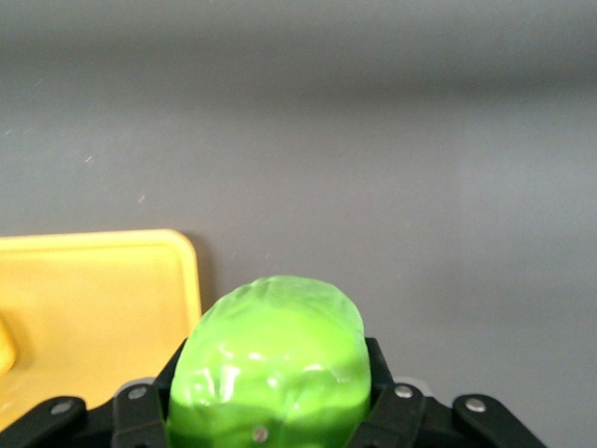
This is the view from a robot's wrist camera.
Of the point at (x=264, y=350) and the point at (x=141, y=264), the lower depth value goes to the point at (x=264, y=350).
By my estimate, the point at (x=250, y=218) is 46 centimetres from the camera.
From the lens, the point at (x=51, y=363) is about 49 centimetres away.
The distance separating the point at (x=580, y=153) and the point at (x=141, y=264) is roughly 55 centimetres.
The distance separating the point at (x=264, y=350) and the point at (x=151, y=74) is roughly 42 centimetres.
The range from the camera to the point at (x=436, y=61) is 43 centimetres.
The range from the camera to the point at (x=151, y=74) is 44 centimetres.
